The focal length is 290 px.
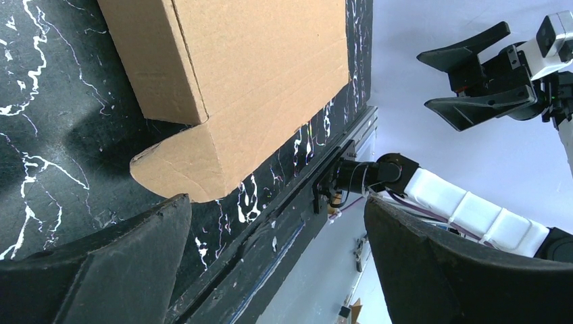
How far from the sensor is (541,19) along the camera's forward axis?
542mm

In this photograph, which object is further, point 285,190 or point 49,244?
point 285,190

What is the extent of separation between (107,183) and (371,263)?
3.181 feet

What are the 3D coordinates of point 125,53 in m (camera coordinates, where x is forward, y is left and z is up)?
(0.185, 0.100, 0.071)

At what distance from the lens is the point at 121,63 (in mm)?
194

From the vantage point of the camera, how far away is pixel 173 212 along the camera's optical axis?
0.410ft

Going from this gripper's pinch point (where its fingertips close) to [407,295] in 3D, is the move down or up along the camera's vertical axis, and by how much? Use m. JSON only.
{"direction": "down", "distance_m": 0.027}

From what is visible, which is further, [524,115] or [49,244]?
[524,115]

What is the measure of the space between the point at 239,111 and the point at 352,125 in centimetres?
47.6

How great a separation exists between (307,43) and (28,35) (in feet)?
0.687

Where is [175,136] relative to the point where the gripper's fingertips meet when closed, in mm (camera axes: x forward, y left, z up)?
(26, 61, 35)

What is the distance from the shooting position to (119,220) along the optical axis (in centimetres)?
21.2

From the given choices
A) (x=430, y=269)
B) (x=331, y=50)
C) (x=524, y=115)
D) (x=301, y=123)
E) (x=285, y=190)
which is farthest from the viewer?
(x=524, y=115)

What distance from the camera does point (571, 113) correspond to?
1.377ft

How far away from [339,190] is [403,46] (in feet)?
1.234

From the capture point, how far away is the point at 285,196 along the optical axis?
1.425 feet

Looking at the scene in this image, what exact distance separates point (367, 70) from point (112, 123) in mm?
601

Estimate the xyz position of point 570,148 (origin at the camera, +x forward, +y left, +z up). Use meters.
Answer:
(0.430, -0.431, 0.025)

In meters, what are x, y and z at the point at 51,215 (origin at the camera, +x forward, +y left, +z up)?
(0.173, 0.138, -0.031)

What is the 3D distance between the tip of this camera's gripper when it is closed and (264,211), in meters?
0.243

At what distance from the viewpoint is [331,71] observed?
339 mm

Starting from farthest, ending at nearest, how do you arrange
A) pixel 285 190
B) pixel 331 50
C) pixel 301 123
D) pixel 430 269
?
1. pixel 285 190
2. pixel 331 50
3. pixel 301 123
4. pixel 430 269

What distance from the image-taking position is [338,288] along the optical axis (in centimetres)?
76.7

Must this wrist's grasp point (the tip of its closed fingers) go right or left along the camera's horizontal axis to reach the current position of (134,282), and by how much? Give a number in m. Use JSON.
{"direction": "left", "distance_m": 0.044}

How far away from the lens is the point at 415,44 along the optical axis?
26.06 inches

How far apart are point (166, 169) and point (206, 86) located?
0.186 ft

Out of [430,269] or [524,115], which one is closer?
[430,269]
